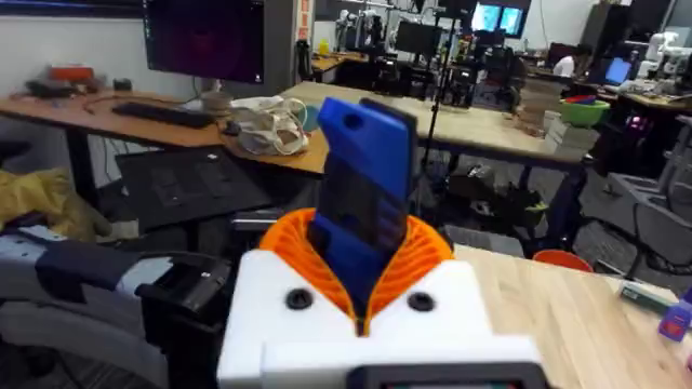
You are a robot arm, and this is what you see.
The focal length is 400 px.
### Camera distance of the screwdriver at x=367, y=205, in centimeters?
It's roughly 16.5cm from the lens.

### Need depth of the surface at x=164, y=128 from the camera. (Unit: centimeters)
149.6cm.

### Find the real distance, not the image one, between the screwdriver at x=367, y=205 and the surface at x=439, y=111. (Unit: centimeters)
Estimated: 231.5cm.

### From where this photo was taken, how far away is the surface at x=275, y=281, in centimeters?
The surface at x=275, y=281 sits about 14.2cm away.

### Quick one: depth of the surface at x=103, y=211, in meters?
The depth is 2.086m.

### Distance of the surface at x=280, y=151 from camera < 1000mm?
No.

